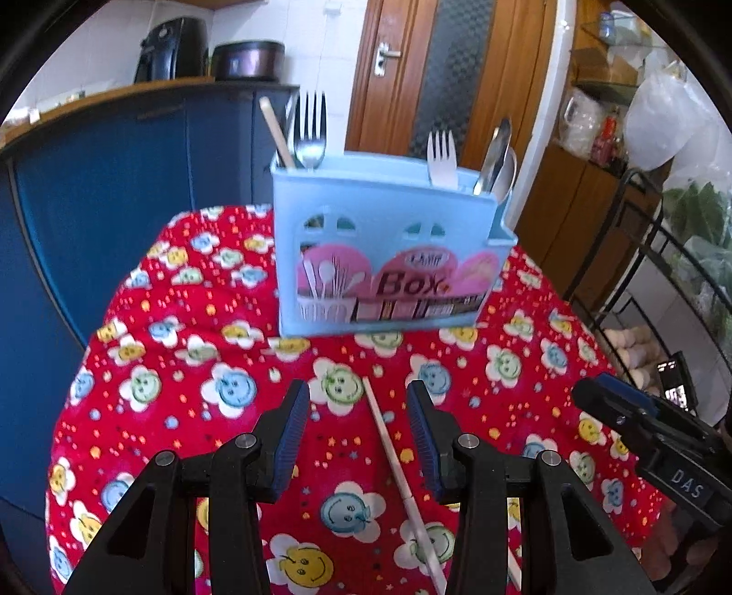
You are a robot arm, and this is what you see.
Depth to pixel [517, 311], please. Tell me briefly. Its depth is about 29.9 cm.
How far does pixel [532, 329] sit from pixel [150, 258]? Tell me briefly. roughly 46.2 cm
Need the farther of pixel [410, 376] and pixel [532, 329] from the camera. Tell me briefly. That would be pixel [532, 329].
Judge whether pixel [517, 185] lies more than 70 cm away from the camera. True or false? true
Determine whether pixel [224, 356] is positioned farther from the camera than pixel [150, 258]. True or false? false
